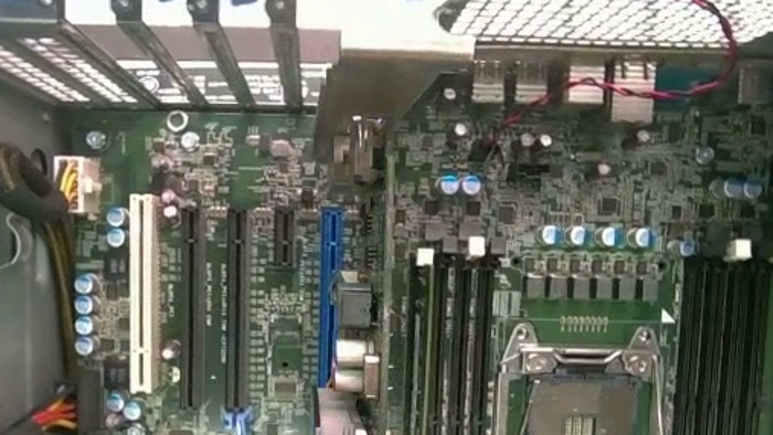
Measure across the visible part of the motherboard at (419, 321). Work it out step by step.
Actual size ≈ 31.3 cm
Edges: (78, 295), (772, 348)
Apparent size = √((772 − 78)² + (348 − 295)²) = 696 px
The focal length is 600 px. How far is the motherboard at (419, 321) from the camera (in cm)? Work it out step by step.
Distance from the camera = focal length × actual size ÷ apparent size = 600 × 31.3 ÷ 696 = 27.0 cm
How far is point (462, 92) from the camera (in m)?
0.257
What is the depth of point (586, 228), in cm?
26.6
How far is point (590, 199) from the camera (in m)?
0.266
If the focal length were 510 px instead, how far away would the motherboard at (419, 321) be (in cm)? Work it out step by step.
Distance from the camera = focal length × actual size ÷ apparent size = 510 × 31.3 ÷ 696 = 22.9 cm
